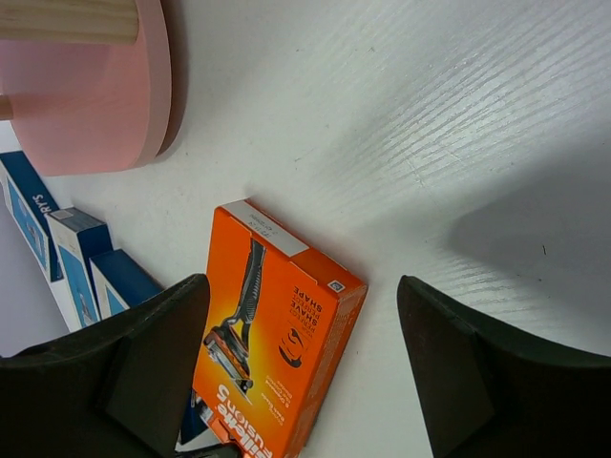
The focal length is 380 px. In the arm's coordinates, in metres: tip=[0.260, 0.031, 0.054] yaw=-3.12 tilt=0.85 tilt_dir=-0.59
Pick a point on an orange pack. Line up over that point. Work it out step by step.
Orange pack: pixel (284, 304)
Going straight down, the gripper lands at: (369, 234)
Gap right in the picture ~ -0.032 m
Gap up in the picture ~ -0.042 m
Picture right, in the arm's axes = (cos(yaw), sin(yaw)) = (cos(-3.12), sin(-3.12)) = (-1.000, -0.022)
Picture up, in the arm's axes = (-sin(yaw), cos(yaw)) = (0.022, -1.000)
Move = gap right * picture right + gap up * picture up = -0.032 * (-1.000, -0.022) + (-0.042) * (0.022, -1.000) = (0.031, 0.043) m
Goal = tip + move = (0.260, 0.031) + (0.031, 0.043) = (0.291, 0.074) m
Length of the move = sqrt(0.031**2 + 0.043**2) = 0.053 m
Lined up before moving (within 0.02 m)? 0.053 >= 0.02, so no
